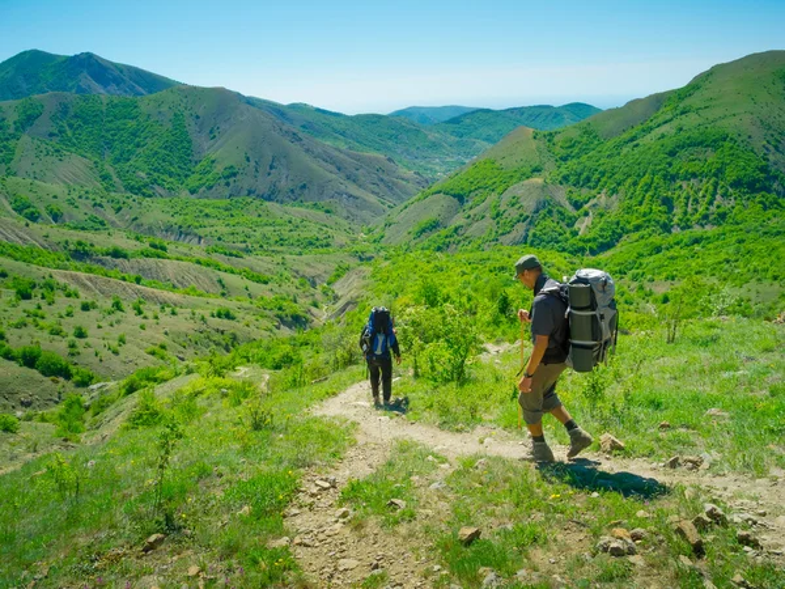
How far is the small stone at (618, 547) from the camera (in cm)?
482.8
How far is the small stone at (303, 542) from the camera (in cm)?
605.1
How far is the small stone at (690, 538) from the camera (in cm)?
469.7
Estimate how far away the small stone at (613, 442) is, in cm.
719.5
